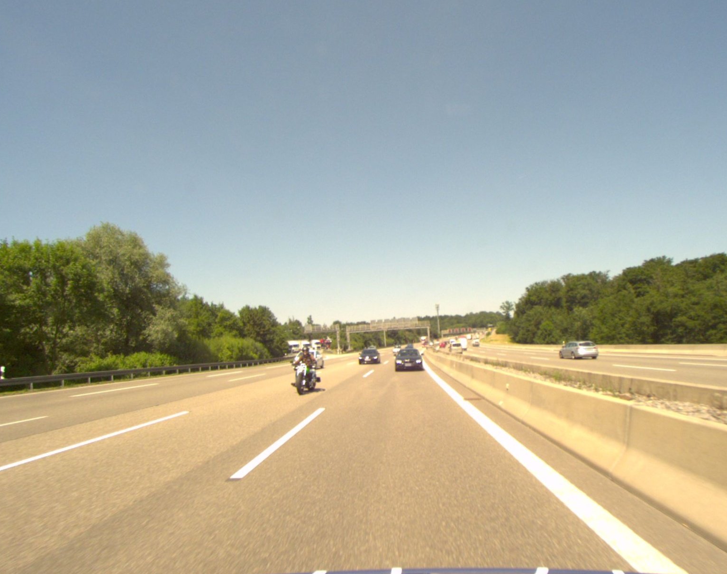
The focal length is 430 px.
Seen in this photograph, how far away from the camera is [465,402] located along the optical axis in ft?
37.6

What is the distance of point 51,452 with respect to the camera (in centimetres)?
768

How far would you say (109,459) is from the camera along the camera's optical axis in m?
6.97

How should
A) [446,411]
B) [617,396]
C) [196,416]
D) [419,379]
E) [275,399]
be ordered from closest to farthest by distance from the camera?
1. [617,396]
2. [446,411]
3. [196,416]
4. [275,399]
5. [419,379]

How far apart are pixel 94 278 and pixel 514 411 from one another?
32.8 meters

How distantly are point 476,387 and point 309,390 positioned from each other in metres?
5.92

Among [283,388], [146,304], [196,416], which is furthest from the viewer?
[146,304]

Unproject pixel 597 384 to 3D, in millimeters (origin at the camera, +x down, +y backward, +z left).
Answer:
(2070, -8583, -5000)

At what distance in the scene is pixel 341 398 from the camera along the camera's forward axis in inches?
545

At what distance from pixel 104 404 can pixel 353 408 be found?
9317mm

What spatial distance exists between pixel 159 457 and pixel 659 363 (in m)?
26.1

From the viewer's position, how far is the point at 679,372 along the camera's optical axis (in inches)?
672

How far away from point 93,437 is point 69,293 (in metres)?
24.9

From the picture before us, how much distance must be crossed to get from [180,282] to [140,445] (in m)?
44.5

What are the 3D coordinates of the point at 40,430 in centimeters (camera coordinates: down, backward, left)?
(334, -1012, 734)

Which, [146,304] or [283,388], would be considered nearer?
[283,388]

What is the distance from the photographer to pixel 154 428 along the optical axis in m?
9.67

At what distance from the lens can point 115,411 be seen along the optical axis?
1283cm

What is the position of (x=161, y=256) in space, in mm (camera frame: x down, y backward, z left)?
(-2883, -49619, 21495)

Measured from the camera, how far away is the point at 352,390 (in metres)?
16.1

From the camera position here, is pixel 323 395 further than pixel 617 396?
Yes

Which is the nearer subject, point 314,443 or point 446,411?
point 314,443

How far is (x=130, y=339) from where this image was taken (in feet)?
157
